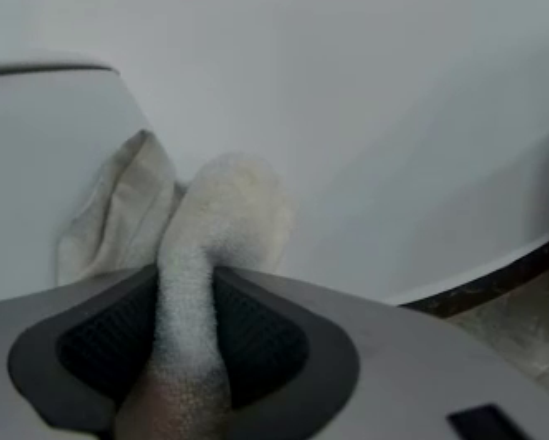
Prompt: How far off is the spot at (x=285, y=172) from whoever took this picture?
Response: approx. 0.367 meters

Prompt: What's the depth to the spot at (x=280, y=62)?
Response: approx. 0.286 meters

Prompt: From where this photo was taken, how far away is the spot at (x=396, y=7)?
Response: approx. 0.251 meters

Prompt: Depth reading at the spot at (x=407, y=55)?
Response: approx. 0.283 meters

